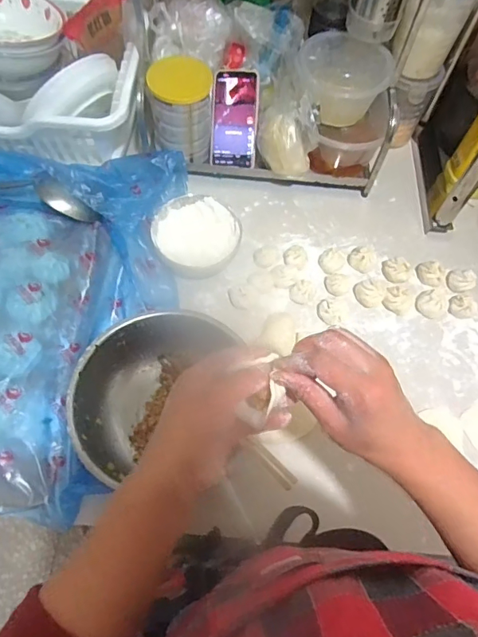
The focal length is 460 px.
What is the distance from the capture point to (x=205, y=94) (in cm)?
72.2

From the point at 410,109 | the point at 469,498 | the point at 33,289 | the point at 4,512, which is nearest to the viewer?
the point at 469,498

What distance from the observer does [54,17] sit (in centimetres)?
76.2

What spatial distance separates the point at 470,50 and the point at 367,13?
0.816ft

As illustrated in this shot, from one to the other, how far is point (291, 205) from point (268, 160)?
0.095 metres

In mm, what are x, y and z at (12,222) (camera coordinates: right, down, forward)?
(-360, -152, 732)

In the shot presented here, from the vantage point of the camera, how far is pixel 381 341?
2.405ft

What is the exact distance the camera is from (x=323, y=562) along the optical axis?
0.846 ft

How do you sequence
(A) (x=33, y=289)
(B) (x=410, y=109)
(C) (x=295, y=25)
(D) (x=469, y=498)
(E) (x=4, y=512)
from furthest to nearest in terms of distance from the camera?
(B) (x=410, y=109)
(C) (x=295, y=25)
(A) (x=33, y=289)
(E) (x=4, y=512)
(D) (x=469, y=498)

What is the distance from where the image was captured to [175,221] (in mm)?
730

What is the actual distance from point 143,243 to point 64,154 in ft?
0.752

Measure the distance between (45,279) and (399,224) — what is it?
60.7 centimetres

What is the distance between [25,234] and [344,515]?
0.623 m

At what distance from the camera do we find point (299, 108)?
722mm

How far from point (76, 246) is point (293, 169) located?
37.7 centimetres

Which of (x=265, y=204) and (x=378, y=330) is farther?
(x=265, y=204)

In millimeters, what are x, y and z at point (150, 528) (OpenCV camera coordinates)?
(-61, 144, 317)

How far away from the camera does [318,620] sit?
0.212 m

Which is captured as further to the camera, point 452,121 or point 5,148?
point 452,121

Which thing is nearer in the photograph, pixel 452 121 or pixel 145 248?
pixel 145 248

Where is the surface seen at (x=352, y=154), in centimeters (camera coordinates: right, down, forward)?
(20.4, -29.4, 82.9)

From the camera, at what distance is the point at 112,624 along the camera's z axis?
0.297 metres

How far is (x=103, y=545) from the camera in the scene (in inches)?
11.97
